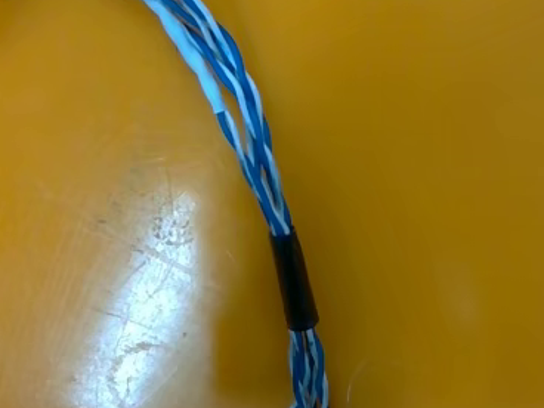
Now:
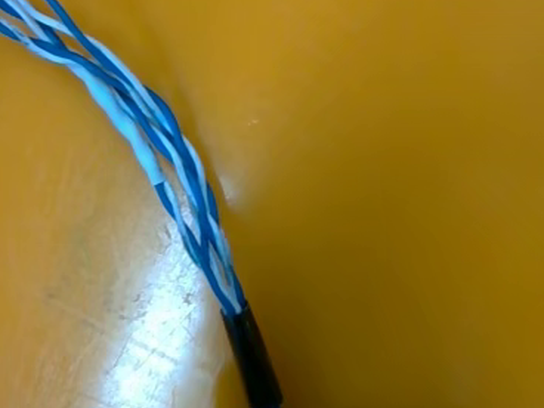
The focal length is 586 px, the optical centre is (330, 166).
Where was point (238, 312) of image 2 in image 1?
[287, 234]
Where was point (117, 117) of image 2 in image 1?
[186, 50]
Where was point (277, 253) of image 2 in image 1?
[322, 181]
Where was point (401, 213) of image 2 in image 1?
[437, 146]
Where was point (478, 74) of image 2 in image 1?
[511, 24]
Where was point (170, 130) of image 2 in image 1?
[234, 63]
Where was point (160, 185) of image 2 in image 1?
[221, 113]
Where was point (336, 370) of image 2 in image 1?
[369, 291]
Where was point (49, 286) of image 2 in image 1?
[99, 212]
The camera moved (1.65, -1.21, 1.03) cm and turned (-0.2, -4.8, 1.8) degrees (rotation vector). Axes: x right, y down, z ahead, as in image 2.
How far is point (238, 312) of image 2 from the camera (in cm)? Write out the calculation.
Same point in image 1: (287, 234)
Lens distortion: small
Without the rotation = (287, 234) rotated by (0.2, 4.8, -1.8) degrees = (338, 232)
Parallax in x = 338 − 238 = 100 px
Pixels from centre = 338 − 330 = 8 px
Depth = (focal length × move right − pixels from centre × move ahead) ÷ parallax = (586 × 1.65 − 8 × 1.03) ÷ 100 = (966.9 − 8.24) ÷ 100 = 958.66 ÷ 100 = 9.6 cm
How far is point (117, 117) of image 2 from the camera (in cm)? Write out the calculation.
Same point in image 1: (186, 50)
Lens distortion: small
Without the rotation = (186, 50) rotated by (0.2, 4.8, -1.8) degrees = (234, 54)
Parallax in x = 234 − 117 = 117 px
Pixels from centre = 234 − 330 = -96 px
Depth = (focal length × move right − pixels from centre × move ahead) ÷ parallax = (586 × 1.65 − (-96) × 1.03) ÷ 117 = (966.9 − (-98.88)) ÷ 117 = 1065.78 ÷ 117 = 9.1 cm
